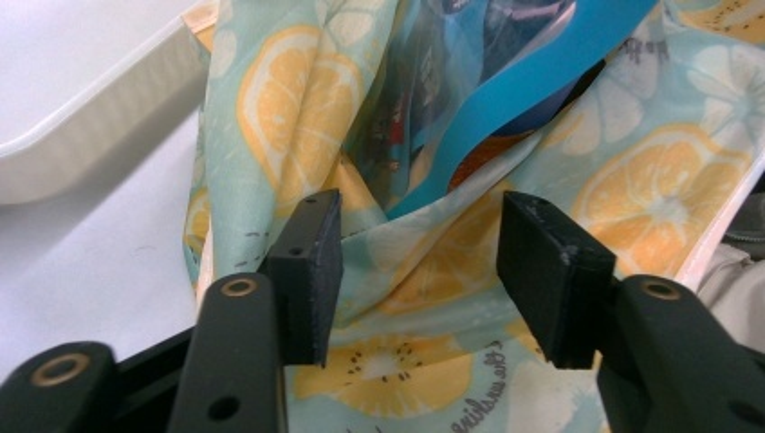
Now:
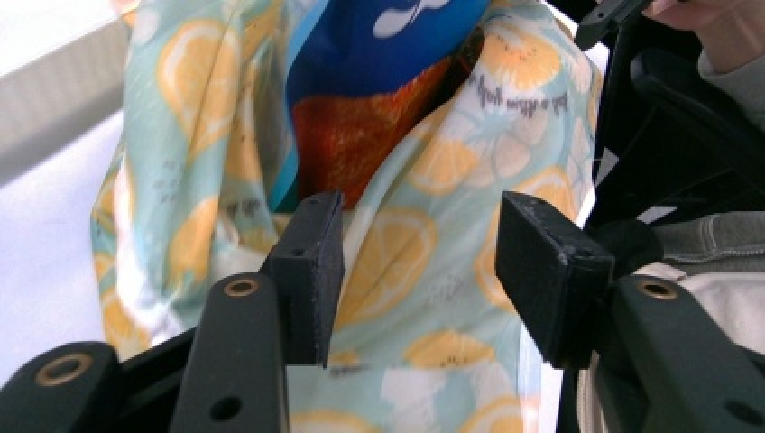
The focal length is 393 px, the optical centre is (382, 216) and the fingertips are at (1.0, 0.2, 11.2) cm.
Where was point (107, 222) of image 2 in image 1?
[199, 247]
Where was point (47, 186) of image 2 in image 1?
[133, 209]
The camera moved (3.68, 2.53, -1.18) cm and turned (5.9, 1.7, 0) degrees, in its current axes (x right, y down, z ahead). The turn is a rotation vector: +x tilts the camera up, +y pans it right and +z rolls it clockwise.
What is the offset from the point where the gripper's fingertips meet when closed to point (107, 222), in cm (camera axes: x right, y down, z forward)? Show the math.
Match in image 1: (199, 247)
Lens distortion: small
Without the rotation = (199, 247) rotated by (-5.9, -1.7, 0) degrees = (182, 289)
Parallax in x = 182 − 107 = 75 px
Pixels from centre = 182 − 382 = -200 px
Depth = (focal length × move right − pixels from centre × move ahead) / parallax = (393 × 3.68 − (-200) × (-1.18)) / 75 = (1446.24 − 236) / 75 = 1210.24 / 75 = 16.1 cm
Right of the camera = (x − centre x) × depth / focal length = (107 − 382) × 16.1 / 393 = -11.3 cm
Down from the camera = (y − centre y) × depth / focal length = (222 − 216) × 16.1 / 393 = 0.2 cm
Offset = (right, down, depth) − fingertips = (-11.3, 0.2, 16.1) − (1.0, 0.2, 11.2) = (-12.3, 0.0, 4.9) cm
Between the fingers? no
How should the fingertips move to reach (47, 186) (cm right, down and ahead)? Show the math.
Match in image 1: (133, 209)
Lens distortion: small
Without the rotation = (133, 209) rotated by (-5.9, -1.7, 0) degrees = (115, 250)
Parallax in x = 115 − 47 = 68 px
Pixels from centre = 115 − 382 = -267 px
Depth = (focal length × move right − pixels from centre × move ahead) / parallax = (393 × 3.68 − (-267) × (-1.18)) / 68 = (1446.24 − 315.06) / 68 = 1131.18 / 68 = 16.6 cm
Right of the camera ≈ -14.3 cm
Down from the camera ≈ -1.3 cm
Offset = (right, down, depth) − fingertips = (-14.3, -1.3, 16.6) − (1.0, 0.2, 11.2) = (-15.3, -1.5, 5.4) cm
Between the fingers? no
